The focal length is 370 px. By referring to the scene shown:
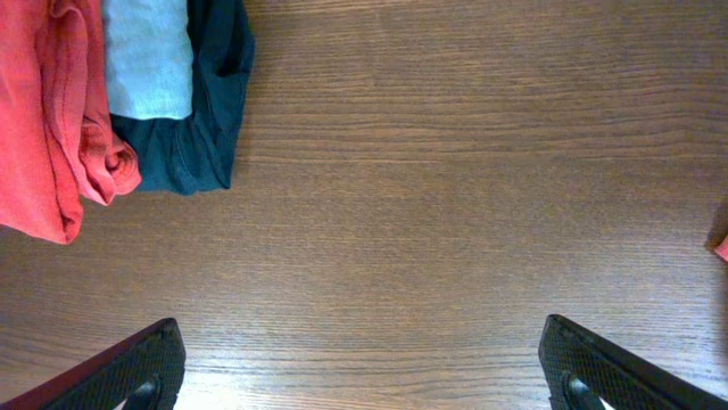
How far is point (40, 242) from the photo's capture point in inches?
12.05

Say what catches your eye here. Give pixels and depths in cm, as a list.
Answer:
- navy garment [200, 125]: 24.2 cm
- light grey garment [149, 57]: 20.4 cm

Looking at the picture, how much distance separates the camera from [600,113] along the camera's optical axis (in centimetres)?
23.6

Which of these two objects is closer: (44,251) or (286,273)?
(286,273)

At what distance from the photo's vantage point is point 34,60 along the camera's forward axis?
17.7 centimetres

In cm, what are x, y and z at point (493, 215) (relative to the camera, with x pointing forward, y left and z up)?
(25.1, -8.7, -0.7)

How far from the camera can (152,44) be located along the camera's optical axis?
0.202m

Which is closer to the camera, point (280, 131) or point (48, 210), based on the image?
point (48, 210)

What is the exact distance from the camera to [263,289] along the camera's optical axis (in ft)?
0.918

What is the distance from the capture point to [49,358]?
1.034ft

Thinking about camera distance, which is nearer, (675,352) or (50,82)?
(50,82)

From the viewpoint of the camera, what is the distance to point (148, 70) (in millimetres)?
207

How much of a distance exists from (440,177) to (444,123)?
36mm

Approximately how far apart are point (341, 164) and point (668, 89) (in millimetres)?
214

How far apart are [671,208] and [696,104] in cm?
6.6

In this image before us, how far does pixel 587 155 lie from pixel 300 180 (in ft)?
0.637

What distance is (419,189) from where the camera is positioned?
25.7 cm

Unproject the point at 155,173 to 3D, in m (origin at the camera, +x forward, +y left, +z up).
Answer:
(0.254, 0.145, 0.022)
